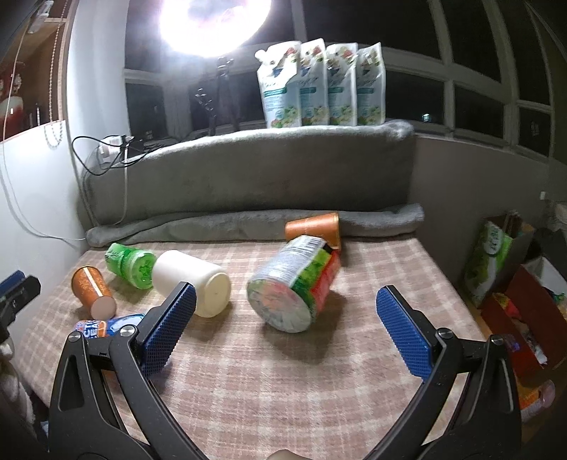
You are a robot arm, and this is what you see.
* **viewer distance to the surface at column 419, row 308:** 22.5 cm
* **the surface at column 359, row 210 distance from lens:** 41.9 cm
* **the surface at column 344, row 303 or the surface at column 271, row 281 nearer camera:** the surface at column 271, row 281
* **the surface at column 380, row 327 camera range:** 21.5 cm
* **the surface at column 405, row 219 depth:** 35.5 cm
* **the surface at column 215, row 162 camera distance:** 39.1 cm
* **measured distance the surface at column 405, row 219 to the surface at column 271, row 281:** 28.7 cm
